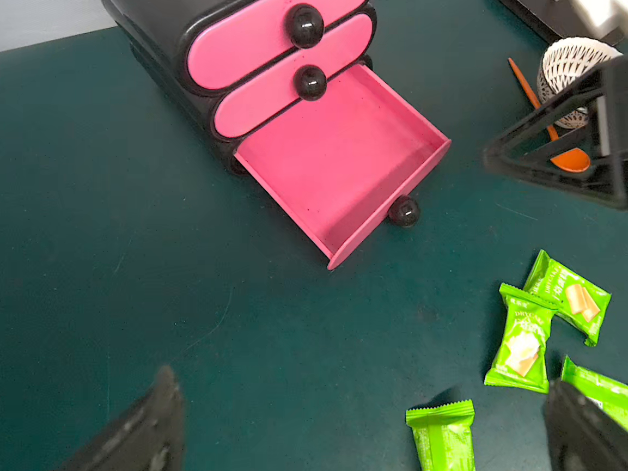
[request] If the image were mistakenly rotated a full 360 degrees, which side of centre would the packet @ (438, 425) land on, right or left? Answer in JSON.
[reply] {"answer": "right"}
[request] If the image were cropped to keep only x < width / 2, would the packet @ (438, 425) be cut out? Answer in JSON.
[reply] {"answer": "yes"}
